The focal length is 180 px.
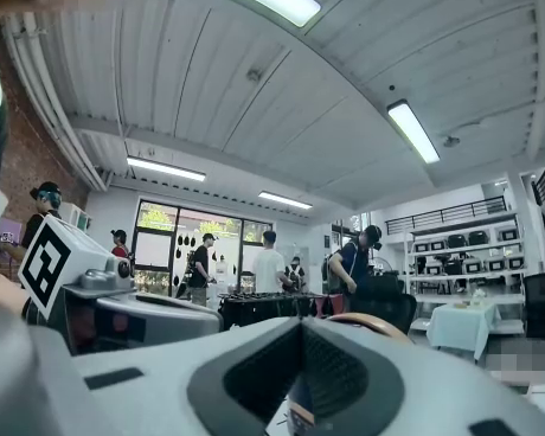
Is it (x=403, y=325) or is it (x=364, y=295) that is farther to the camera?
(x=364, y=295)

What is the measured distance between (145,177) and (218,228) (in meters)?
2.05

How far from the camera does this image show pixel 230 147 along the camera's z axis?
2583mm

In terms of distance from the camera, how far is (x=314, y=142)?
230.6cm

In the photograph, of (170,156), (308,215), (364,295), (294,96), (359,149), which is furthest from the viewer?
(308,215)

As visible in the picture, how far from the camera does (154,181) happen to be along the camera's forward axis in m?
3.69

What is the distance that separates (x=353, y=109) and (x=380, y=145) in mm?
749

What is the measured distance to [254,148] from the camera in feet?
8.46

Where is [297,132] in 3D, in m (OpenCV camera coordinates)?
(0.296, -1.097, 2.161)

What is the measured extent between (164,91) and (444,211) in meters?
9.00

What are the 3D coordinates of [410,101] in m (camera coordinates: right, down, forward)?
(1.382, -1.283, 1.370)

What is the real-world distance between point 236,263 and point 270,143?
3.22m

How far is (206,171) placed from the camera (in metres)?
3.22

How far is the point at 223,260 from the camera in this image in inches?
175.63

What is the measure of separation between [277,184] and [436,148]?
105.11 inches

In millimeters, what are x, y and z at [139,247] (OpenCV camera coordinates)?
(-2990, 585, 3611)

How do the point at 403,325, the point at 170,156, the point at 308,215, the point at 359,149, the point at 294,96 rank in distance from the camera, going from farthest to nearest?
the point at 308,215, the point at 170,156, the point at 359,149, the point at 294,96, the point at 403,325

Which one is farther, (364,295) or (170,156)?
(170,156)

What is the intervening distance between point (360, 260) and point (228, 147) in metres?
2.33

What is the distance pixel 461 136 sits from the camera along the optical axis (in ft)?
4.89

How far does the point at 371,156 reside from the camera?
235.2 cm

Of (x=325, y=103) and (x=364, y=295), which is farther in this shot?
(x=325, y=103)

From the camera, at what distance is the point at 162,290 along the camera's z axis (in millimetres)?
3704
